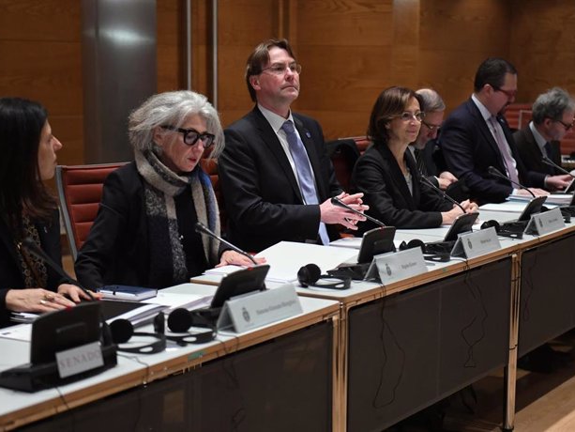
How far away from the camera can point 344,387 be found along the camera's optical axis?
2.57 meters

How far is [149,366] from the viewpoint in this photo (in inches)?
73.6

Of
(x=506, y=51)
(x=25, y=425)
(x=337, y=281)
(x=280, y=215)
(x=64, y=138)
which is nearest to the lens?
(x=25, y=425)

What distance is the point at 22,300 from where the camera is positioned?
2.25 m

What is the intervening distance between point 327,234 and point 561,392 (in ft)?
3.98

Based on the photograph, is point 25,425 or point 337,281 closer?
point 25,425

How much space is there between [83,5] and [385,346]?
3507mm

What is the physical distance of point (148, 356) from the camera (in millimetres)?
1930

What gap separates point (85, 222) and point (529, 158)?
3.00m

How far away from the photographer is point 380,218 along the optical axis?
3.74 m

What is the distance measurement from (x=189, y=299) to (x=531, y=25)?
27.5 ft

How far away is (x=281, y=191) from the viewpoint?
3.53 m

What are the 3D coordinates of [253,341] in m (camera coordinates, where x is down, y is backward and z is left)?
(0.29, -2.18, 0.08)

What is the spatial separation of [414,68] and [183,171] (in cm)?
530

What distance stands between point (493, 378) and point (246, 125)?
1.58 metres

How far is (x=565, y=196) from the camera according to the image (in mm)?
4627

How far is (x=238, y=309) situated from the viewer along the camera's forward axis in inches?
85.3

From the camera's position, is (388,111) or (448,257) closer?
(448,257)

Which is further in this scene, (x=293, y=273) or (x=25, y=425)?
(x=293, y=273)

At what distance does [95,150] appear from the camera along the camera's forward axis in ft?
18.5

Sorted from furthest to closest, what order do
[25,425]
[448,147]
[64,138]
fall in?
[64,138], [448,147], [25,425]

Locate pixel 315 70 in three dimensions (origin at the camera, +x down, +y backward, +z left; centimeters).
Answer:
(-126, -823, -25)

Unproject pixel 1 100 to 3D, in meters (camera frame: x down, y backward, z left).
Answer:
(-0.29, -2.41, 0.73)
